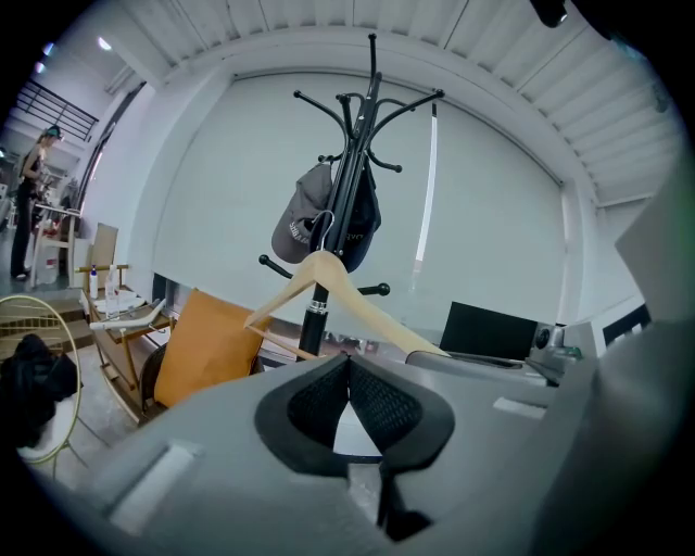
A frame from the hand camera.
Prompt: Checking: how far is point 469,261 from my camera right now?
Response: 32.1 in.

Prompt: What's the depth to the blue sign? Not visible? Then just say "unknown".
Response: unknown

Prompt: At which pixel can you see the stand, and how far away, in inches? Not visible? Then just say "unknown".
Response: 345,205, 12.8 in

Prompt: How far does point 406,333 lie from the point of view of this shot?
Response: 5.5 in.

